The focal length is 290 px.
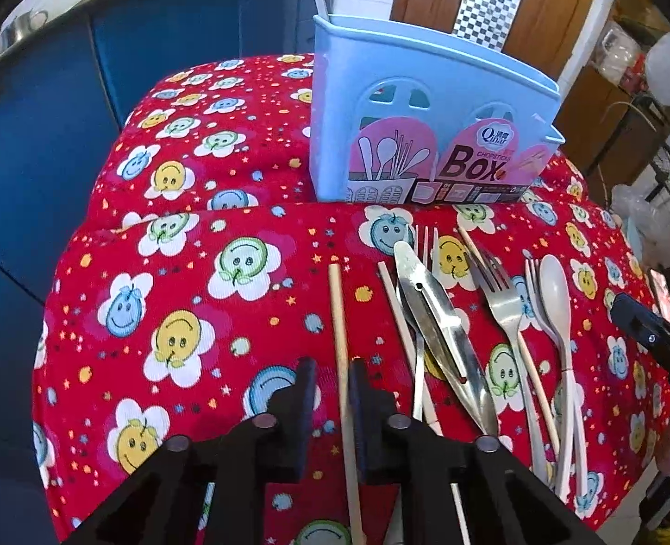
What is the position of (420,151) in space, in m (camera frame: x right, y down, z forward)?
(0.047, -0.069, 0.146)

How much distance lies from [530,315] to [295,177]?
0.191 meters

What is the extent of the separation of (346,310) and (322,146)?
0.092m

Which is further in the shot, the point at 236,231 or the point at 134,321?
the point at 236,231

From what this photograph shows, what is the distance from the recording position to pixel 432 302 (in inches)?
5.51

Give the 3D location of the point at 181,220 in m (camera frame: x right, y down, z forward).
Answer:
(-0.094, -0.033, 0.156)

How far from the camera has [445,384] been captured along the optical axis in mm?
124

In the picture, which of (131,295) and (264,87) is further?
(264,87)

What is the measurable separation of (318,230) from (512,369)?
0.136 m

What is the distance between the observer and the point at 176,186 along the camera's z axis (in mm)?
181

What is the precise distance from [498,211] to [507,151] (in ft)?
0.182

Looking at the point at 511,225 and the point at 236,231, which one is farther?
the point at 511,225

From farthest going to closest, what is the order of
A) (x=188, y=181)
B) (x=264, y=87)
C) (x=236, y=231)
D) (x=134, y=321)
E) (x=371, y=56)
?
(x=264, y=87), (x=188, y=181), (x=236, y=231), (x=134, y=321), (x=371, y=56)

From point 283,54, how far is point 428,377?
44.6 centimetres

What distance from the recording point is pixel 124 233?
0.147 metres

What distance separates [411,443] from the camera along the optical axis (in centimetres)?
6.6

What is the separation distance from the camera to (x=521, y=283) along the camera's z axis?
0.160 meters

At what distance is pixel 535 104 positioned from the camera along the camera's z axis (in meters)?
0.117

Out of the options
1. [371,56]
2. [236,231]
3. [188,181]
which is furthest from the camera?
[188,181]

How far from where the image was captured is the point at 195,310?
0.130m

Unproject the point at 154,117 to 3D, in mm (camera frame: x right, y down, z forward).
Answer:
(-182, -161, 216)

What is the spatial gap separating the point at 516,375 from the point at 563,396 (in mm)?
39

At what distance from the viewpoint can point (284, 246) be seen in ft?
0.505
